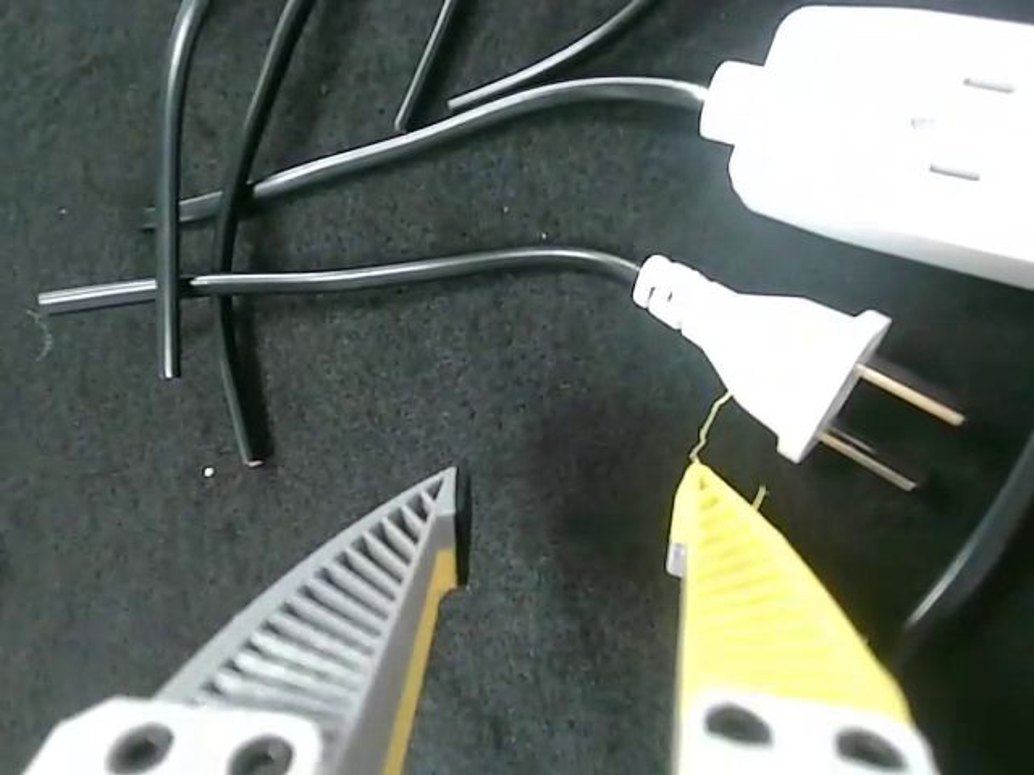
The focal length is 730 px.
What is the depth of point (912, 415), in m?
0.118
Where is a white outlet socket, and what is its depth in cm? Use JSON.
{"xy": [905, 129], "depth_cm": 10.2}
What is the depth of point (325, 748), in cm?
7.0
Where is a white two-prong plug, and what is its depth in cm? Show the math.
Pixel: (776, 354)
Edge pixels: (777, 434), (811, 301)
Apparent span = √((811 − 777)² + (434 − 301)²) = 137 px
Physical span ≈ 2.1 cm
Distance = focal length × physical span ÷ apparent span = 730 × 2.1 ÷ 137 = 11.2 cm
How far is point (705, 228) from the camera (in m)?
0.130
